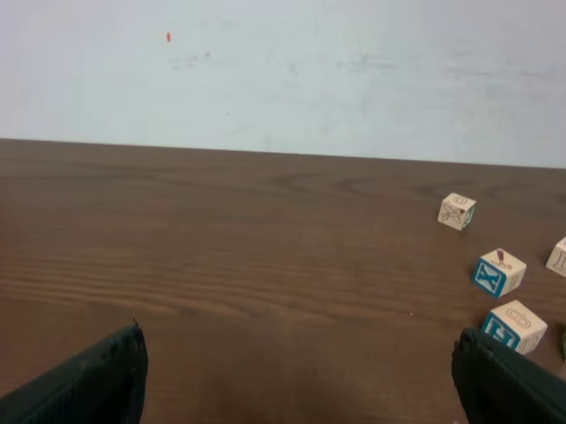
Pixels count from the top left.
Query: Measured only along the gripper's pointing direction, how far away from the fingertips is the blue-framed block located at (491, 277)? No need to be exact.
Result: Roughly 0.22 m.
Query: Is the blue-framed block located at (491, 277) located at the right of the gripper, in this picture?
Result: Yes.
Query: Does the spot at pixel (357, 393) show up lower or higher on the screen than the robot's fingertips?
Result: Lower.
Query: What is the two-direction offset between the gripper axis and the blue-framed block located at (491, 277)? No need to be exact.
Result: Right by 0.18 m, down by 0.14 m.
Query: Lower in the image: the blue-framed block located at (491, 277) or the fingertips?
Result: The fingertips.
